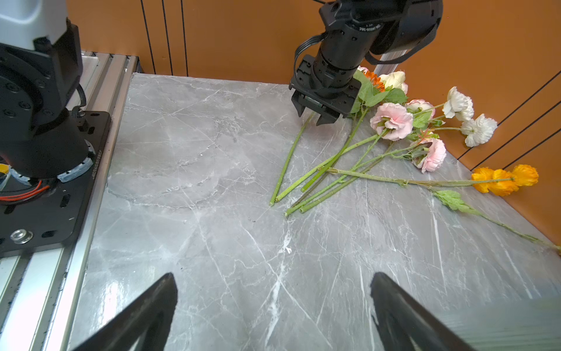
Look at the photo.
The approach depth from the fingertips to the green leaf @ 448,196 is about 238 millimetres.
Measured from the fingertips, the black base plate @ 53,220 is 236 millimetres away.
The distance from the camera to the thin stem @ 289,156 comes out to 342 millimetres.
The end effector points straight at the pink bloom @ 392,112 after shifting 242 millimetres right and 5 millimetres up.
Along the tool axis, the pink bloom @ 392,112 sits beyond the tool tip by 334 millimetres.
Seen from the wrist camera, the thin stem @ 289,156 is offset from the fingertips by 31 millimetres right.
In the photo, the green leaf @ 448,196 is found to the right of the gripper.
